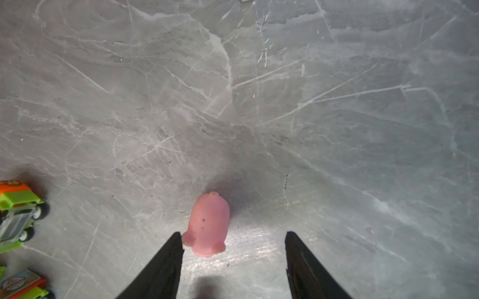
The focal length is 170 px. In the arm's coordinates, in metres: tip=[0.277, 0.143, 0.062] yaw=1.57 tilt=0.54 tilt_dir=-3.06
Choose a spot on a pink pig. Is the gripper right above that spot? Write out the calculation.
Pink pig: at (203, 237)
Spot straight below the gripper: (238, 212)
Gap right in the image: about -0.024 m
Gap up in the image: about -0.008 m
Image right, in the arm's axes = (cos(yaw), sin(yaw)) = (cos(1.57), sin(1.57)) = (0.001, 1.000)
Image up, in the arm's axes = (-sin(yaw), cos(yaw)) = (-1.000, 0.001)
Move = gap right * image right + gap up * image up = -0.024 * (0.001, 1.000) + (-0.008) * (-1.000, 0.001) = (0.008, -0.024) m
Goal = tip + move = (0.277, 0.143) + (0.008, -0.024) = (0.285, 0.119) m
Distance to move = sqrt(0.008^2 + (-0.024)^2) = 0.025 m
Lined up (within 0.02 m)? 0.025 >= 0.02, so no
